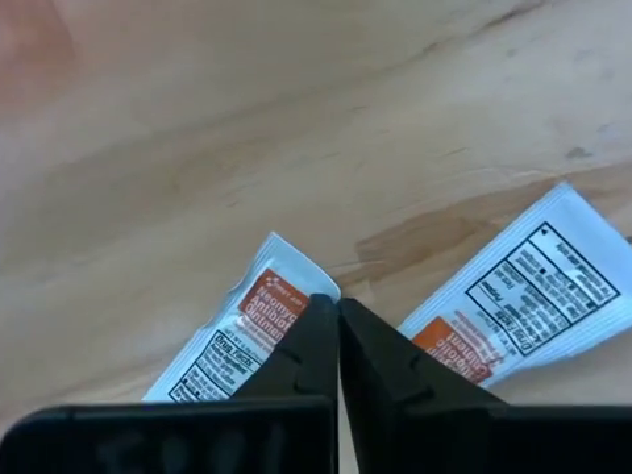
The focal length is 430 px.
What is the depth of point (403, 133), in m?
0.098
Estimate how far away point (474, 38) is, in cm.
9.1
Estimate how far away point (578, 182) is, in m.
0.092
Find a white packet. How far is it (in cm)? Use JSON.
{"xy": [557, 287], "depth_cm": 9.6}
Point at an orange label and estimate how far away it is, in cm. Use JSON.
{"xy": [437, 340], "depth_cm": 10.5}
